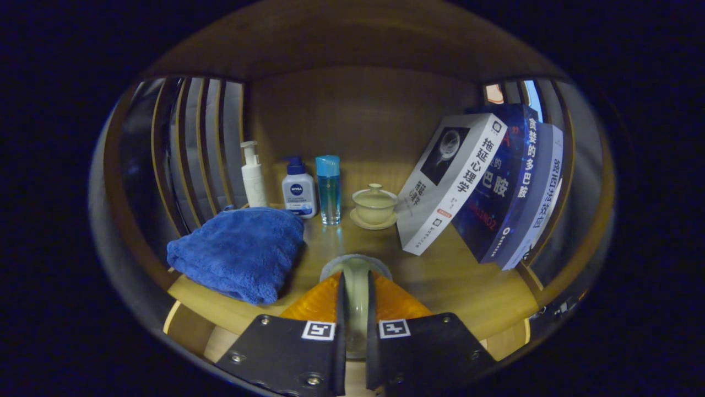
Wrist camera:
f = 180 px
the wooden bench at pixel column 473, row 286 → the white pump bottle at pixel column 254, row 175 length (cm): 42
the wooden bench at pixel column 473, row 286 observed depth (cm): 18
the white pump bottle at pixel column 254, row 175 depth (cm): 30
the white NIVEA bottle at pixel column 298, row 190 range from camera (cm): 32
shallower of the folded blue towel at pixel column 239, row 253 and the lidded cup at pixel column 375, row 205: folded blue towel
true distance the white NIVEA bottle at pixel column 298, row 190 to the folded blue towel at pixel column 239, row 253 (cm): 18
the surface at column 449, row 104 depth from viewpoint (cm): 28
